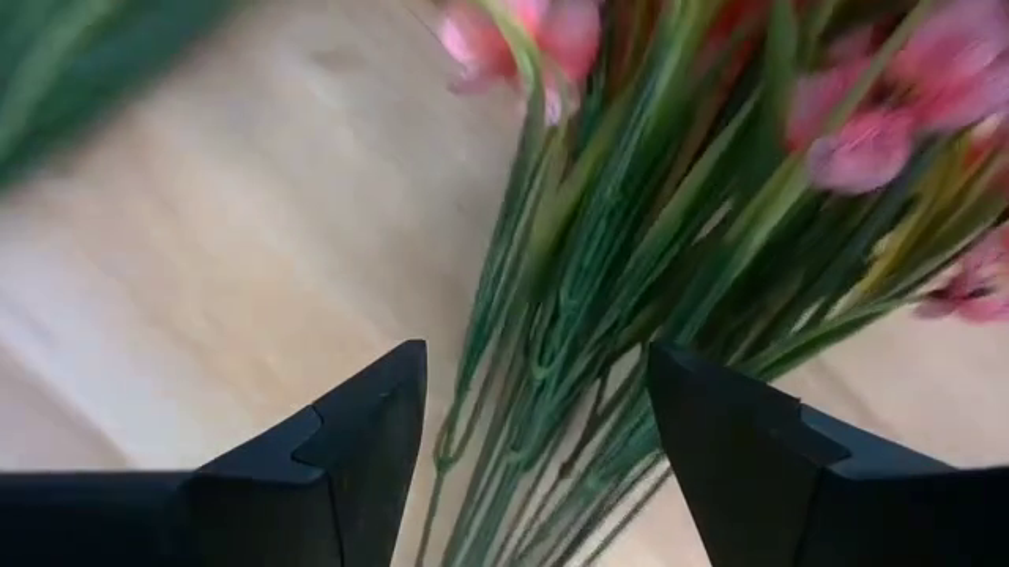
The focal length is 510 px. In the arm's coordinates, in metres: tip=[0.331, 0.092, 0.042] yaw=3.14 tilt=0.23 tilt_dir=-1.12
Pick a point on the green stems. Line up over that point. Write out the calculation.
Green stems: at (607, 340)
Spot straight below the gripper: (552, 327)
Gap right in the image ≈ 0.015 m
Gap up in the image ≈ -0.004 m
Image right, in the arm's axes = (cos(yaw), sin(yaw)) = (cos(3.14), sin(3.14)) = (-1.000, 0.002)
Image up, in the arm's axes = (-sin(yaw), cos(yaw)) = (-0.002, -1.000)
Move = gap right × image right + gap up × image up = 0.015 × (-1.000, 0.002) + (-0.004) × (-0.002, -1.000) = (-0.015, 0.004) m
Goal = tip + move = (0.331, 0.092) + (-0.015, 0.004) = (0.316, 0.096) m
Length of the move = √((-0.015)² + 0.004²) = 0.016 m
Already lined up (within 0.02 m)? 0.016 < 0.02, so yes
